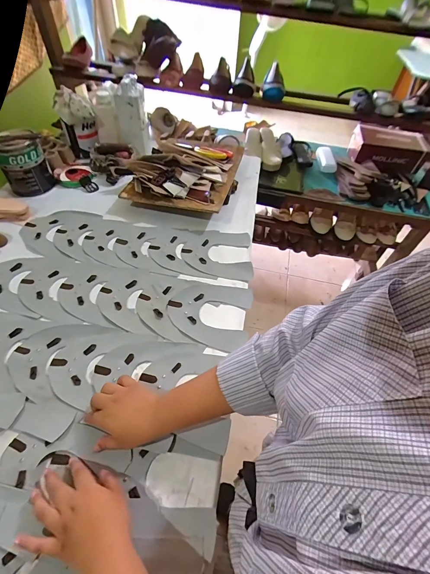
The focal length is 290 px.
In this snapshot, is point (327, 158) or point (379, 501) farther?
point (327, 158)

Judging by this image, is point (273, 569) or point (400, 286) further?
point (400, 286)

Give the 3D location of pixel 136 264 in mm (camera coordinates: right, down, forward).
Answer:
(-176, -50, 637)

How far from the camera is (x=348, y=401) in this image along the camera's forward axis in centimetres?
18.3

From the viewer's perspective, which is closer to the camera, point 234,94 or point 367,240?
point 234,94

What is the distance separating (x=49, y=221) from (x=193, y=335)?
0.472m

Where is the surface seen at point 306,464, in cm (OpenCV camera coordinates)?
(6.0, 11.7, 18.7)

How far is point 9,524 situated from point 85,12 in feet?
9.355

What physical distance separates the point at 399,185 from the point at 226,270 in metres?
0.949

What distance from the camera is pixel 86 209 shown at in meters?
0.749

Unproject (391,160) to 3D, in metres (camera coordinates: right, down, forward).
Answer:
(0.755, -0.542, 1.223)

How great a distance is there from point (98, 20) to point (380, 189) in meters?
2.342

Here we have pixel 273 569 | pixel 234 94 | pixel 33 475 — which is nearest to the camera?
pixel 273 569

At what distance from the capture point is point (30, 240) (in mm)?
654

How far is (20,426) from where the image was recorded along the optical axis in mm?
424

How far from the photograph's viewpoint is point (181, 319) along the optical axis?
0.555 metres

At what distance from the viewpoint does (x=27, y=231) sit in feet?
2.205

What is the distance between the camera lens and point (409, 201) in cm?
112.8

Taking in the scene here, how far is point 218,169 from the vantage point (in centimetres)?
76.9

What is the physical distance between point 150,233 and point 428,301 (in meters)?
0.605

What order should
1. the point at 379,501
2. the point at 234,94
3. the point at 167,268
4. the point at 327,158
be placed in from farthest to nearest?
the point at 327,158 → the point at 234,94 → the point at 167,268 → the point at 379,501

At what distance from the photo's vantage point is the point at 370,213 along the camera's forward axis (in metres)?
1.127
